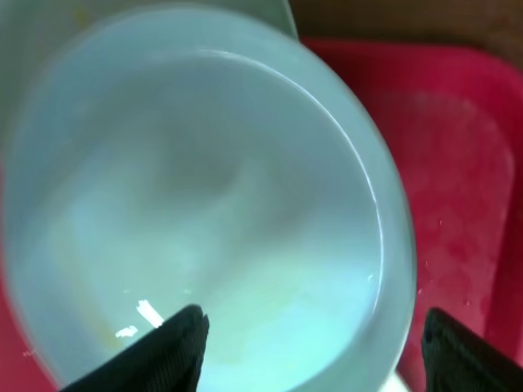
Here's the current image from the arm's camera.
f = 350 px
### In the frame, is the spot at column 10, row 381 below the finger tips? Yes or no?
yes

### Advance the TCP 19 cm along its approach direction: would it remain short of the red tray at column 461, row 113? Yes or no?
no

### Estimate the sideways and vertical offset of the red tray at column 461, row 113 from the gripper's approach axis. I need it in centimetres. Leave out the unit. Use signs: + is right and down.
[6.8, -3.8]

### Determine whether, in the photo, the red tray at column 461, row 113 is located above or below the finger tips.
above

